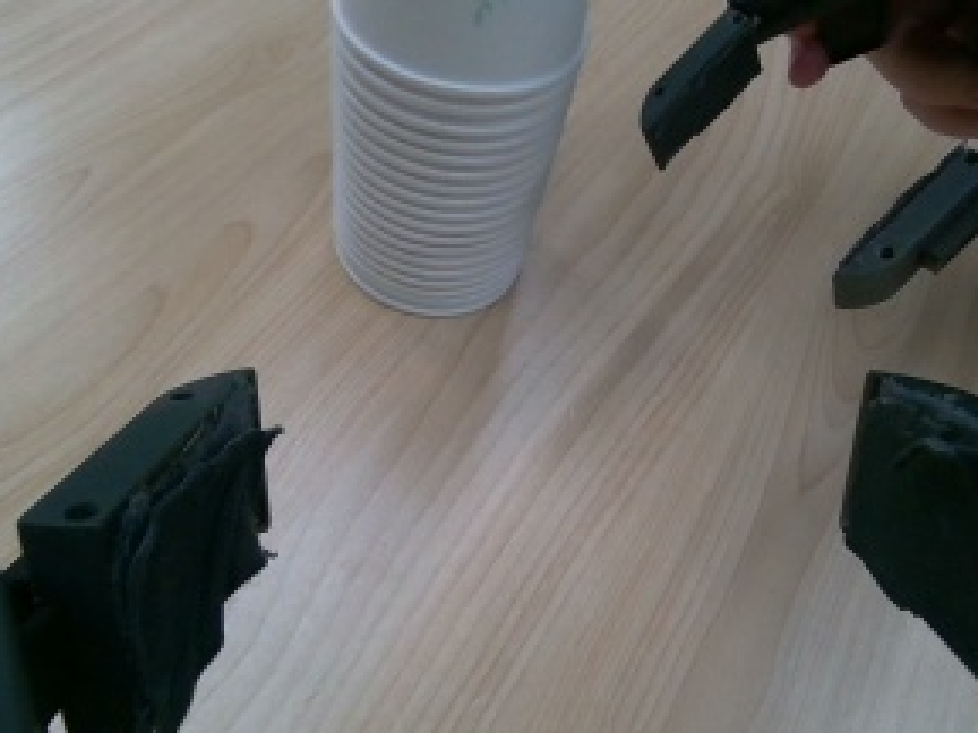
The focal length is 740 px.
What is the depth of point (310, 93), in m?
0.321
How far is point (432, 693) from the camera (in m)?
0.200
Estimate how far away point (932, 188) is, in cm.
16.8
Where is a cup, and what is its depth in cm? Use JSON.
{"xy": [453, 62], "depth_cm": 18.3}
